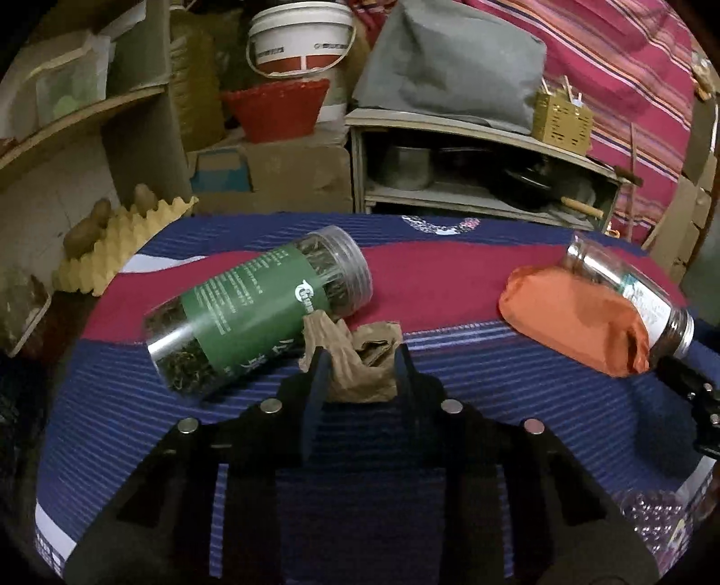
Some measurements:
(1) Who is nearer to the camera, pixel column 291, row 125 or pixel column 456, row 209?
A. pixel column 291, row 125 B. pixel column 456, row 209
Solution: A. pixel column 291, row 125
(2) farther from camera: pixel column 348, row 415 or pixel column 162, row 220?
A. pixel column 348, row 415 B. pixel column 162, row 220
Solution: B. pixel column 162, row 220
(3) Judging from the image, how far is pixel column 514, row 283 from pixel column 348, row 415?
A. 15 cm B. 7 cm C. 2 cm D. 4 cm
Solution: A. 15 cm
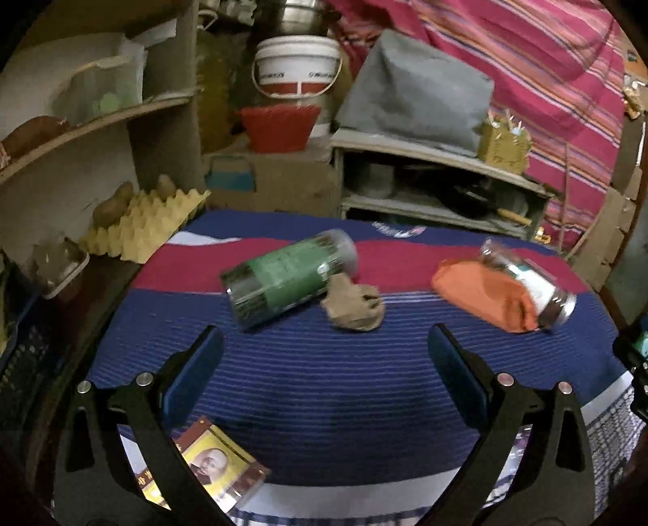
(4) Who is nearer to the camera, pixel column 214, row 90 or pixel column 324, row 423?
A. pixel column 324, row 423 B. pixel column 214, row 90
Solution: A. pixel column 324, row 423
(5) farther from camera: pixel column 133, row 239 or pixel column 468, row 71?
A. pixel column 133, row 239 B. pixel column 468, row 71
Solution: B. pixel column 468, row 71
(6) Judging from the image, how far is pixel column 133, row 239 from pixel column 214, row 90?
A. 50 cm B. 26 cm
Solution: A. 50 cm
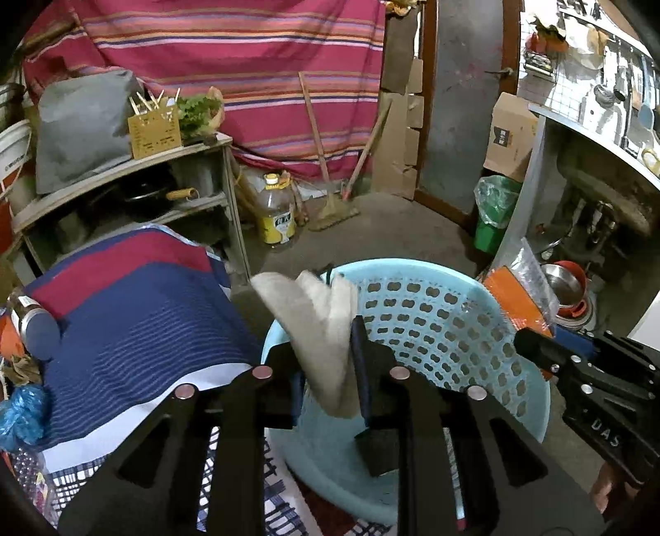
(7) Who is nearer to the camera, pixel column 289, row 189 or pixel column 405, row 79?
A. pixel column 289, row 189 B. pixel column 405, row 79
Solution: A. pixel column 289, row 189
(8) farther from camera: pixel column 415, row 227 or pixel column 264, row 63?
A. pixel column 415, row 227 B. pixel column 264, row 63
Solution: A. pixel column 415, row 227
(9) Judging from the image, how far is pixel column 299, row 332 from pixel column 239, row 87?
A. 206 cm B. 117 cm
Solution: B. 117 cm
